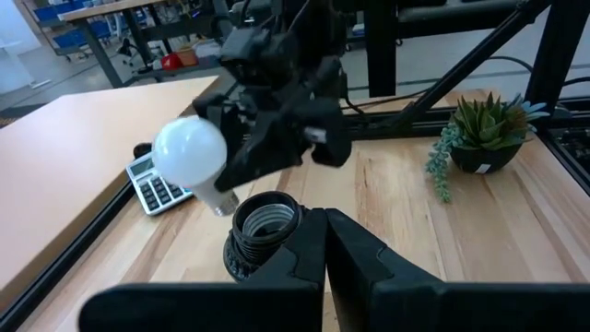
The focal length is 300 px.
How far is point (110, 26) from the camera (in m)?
3.044
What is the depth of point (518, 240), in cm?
35.6
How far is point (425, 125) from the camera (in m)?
0.559
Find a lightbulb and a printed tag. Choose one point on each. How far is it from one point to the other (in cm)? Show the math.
Lightbulb: pixel (189, 156), depth: about 23.0 cm
Printed tag: pixel (484, 167), depth: about 43.9 cm
Difference across the image: about 36.0 cm
Depth difference = 43.9 - 23.0 = 20.9 cm
Straight-line distance = sqrt(difference across the image^2 + depth difference^2) = sqrt(36.0^2 + 20.9^2) = 41.6 cm
